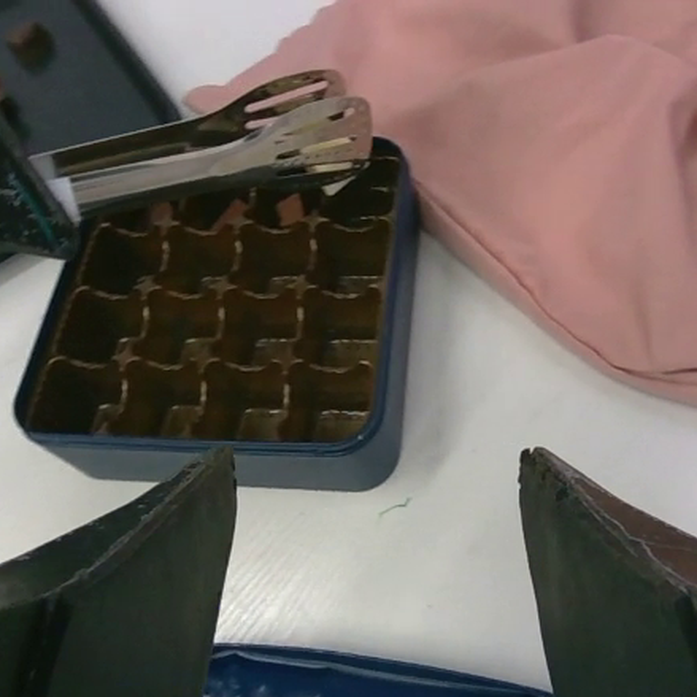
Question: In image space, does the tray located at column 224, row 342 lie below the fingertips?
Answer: no

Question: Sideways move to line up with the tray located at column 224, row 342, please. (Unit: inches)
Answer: 3.1 in left

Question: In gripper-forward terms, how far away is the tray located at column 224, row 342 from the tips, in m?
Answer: ~0.158 m

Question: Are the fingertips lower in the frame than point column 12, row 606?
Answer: no

